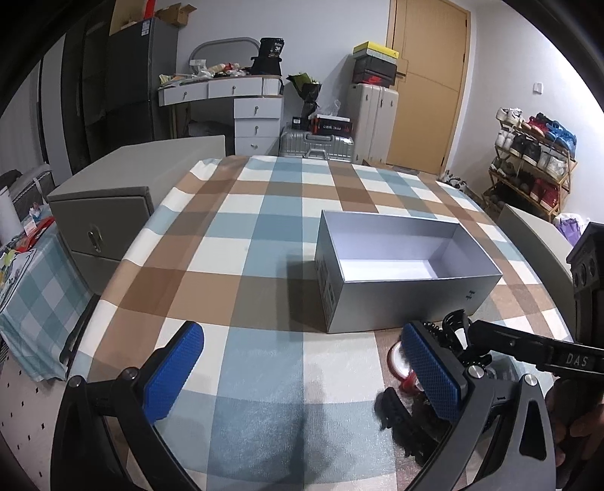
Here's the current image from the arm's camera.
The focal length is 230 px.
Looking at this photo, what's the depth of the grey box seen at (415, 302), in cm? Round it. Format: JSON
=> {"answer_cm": 17}
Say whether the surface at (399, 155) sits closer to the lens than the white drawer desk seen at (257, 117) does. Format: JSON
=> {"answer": false}
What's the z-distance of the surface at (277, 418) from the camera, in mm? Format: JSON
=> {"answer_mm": 132}
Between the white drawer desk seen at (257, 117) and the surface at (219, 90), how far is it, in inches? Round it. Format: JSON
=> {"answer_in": 14}
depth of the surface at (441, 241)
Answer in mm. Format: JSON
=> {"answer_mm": 258}
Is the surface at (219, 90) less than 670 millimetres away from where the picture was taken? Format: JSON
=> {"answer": false}
